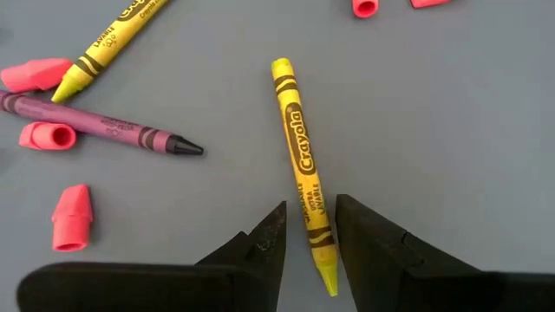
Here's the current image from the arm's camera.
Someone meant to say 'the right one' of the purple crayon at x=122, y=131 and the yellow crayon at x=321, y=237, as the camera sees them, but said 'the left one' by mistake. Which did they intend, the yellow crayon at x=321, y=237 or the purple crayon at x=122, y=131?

the yellow crayon

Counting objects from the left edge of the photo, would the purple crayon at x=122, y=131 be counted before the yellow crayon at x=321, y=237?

yes

